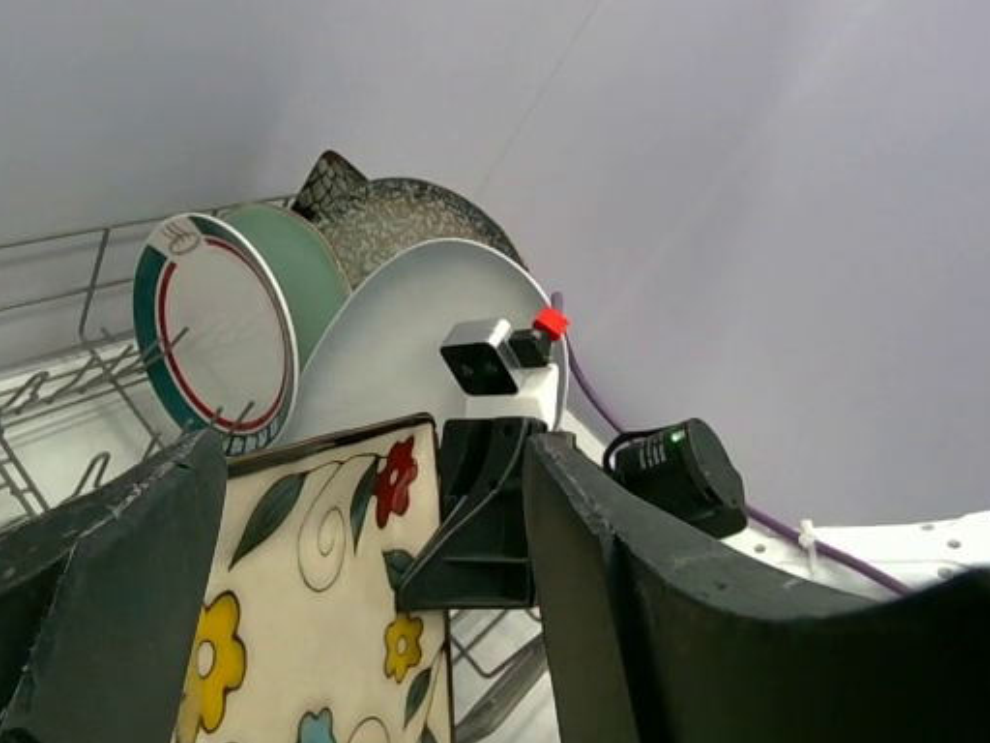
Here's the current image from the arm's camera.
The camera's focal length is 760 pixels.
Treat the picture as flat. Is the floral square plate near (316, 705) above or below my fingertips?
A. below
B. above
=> A.
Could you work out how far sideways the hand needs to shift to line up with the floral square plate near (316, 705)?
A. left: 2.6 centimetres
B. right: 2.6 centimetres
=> A.
